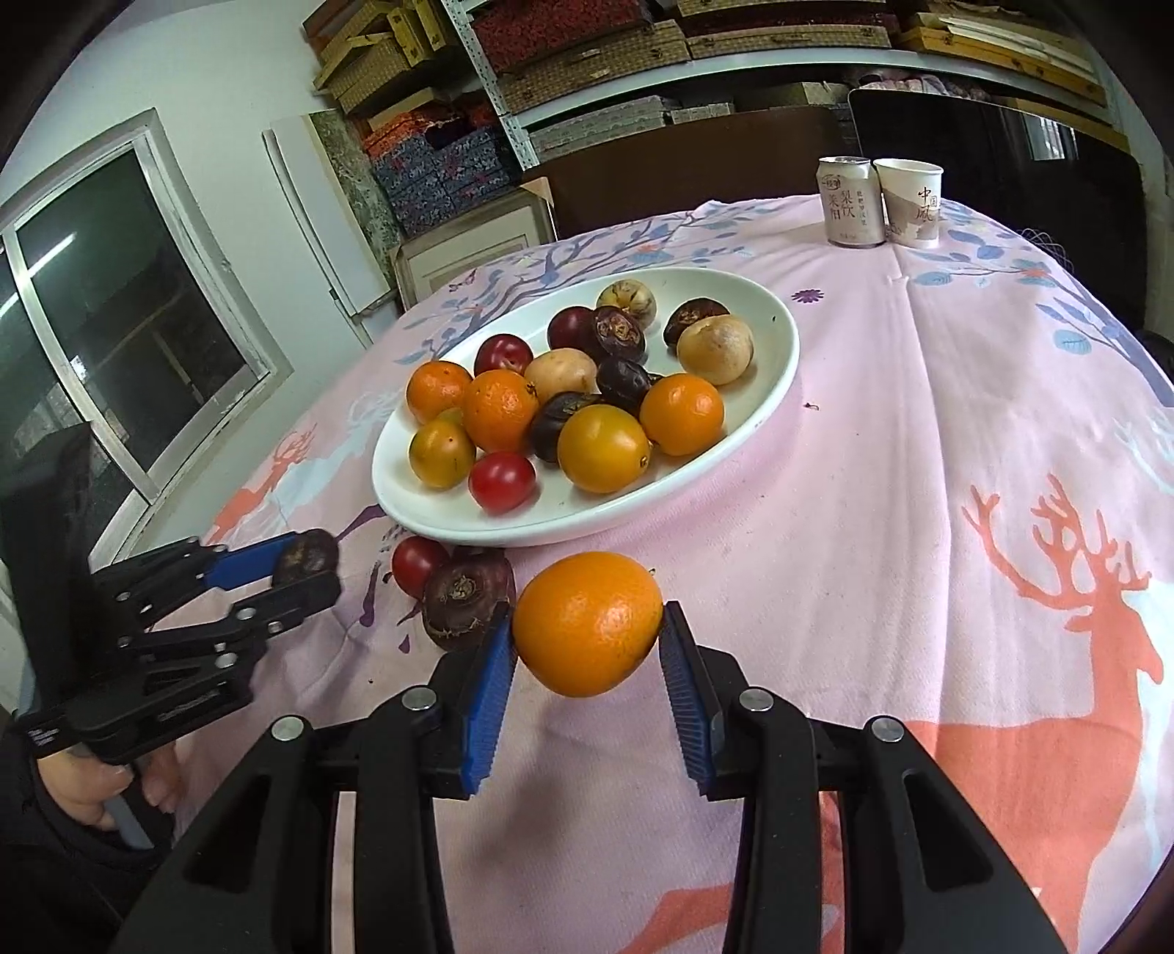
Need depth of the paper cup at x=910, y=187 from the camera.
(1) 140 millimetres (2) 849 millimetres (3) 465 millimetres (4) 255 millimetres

4

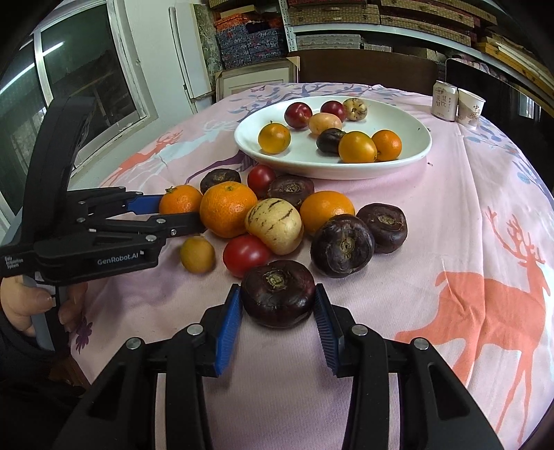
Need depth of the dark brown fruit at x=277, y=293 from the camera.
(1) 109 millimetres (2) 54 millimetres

1

